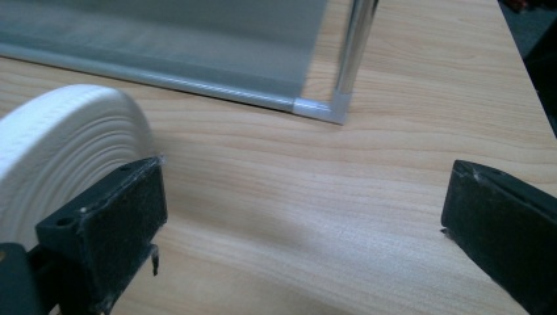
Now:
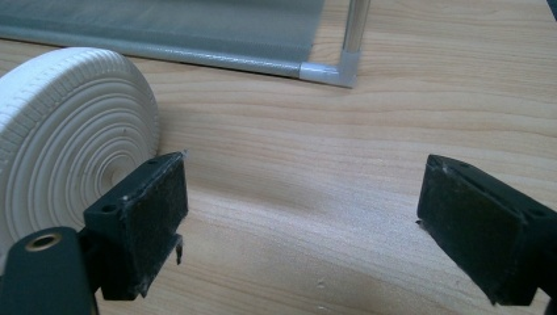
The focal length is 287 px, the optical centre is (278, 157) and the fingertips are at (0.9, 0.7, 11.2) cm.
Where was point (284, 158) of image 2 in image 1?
[276, 193]
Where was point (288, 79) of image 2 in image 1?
[281, 112]
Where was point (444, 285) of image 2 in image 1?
out of view
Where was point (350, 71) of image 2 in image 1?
[341, 109]
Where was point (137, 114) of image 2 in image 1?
[134, 149]
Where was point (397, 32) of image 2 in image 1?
[385, 70]
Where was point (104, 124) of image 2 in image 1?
[102, 161]
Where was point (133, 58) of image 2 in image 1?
[127, 83]
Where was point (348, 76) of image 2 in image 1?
[340, 114]
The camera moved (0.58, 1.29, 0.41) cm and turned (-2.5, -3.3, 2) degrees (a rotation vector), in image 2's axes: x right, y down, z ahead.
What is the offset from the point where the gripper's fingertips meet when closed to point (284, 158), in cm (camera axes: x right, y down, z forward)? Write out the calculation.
Same point in image 1: (276, 193)
Lens distortion: small
Corrected for the turn = (276, 193) rotated by (2.5, 3.3, -2) degrees = (294, 180)
Disparity in y = 180 - 158 = 22 px
Pixels from centre = 180 - 157 = 23 px
Depth = (focal length * move down - pixels from centre * move ahead) / disparity = (287 * 1.29 - 23 * 0.41) / 22 = (370.23 - 9.43) / 22 = 360.8 / 22 = 16.4 cm
Right of the camera = (x - centre x) * depth / focal length = (284 - 278) * 16.4 / 287 = 0.3 cm
Down from the camera = (y - centre y) * depth / focal length = (158 - 157) * 16.4 / 287 = 0.1 cm
From the fingertips = (right, down, depth) - fingertips = (0.3, 0.1, 16.4) - (0.9, 0.7, 11.2) = (-0.6, -0.6, 5.2) cm
Between the fingers? no
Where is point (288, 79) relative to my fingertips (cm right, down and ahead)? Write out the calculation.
Same point in image 1: (281, 112)
Lens distortion: small
Corrected for the turn = (281, 112) rotated by (2.5, 3.3, -2) degrees = (296, 99)
Disparity in y = 99 - 79 = 20 px
Pixels from centre = 99 - 157 = -58 px
Depth = (focal length * move down - pixels from centre * move ahead) / disparity = (287 * 1.29 - (-58) * 0.41) / 20 = (370.23 - (-23.78)) / 20 = 394.01 / 20 = 19.7 cm
Right of the camera = (x - centre x) * depth / focal length = (288 - 278) * 19.7 / 287 = 0.7 cm
Down from the camera = (y - centre y) * depth / focal length = (79 - 157) * 19.7 / 287 = -5.4 cm
From the fingertips = (right, down, depth) - fingertips = (0.7, -5.4, 19.7) - (0.9, 0.7, 11.2) = (-0.2, -6.1, 8.5) cm
Between the fingers? no
